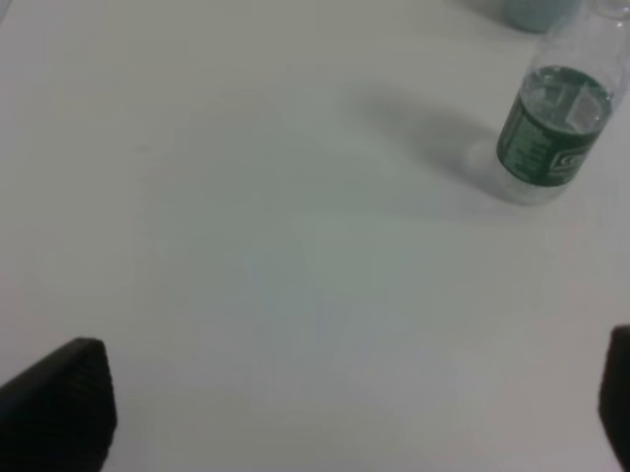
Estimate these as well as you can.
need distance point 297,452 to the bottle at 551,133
24.5cm
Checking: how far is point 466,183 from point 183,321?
22.9cm
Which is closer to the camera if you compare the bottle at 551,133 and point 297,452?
Point 297,452
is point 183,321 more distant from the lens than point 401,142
No
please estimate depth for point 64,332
34.9cm
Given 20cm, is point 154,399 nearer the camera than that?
No
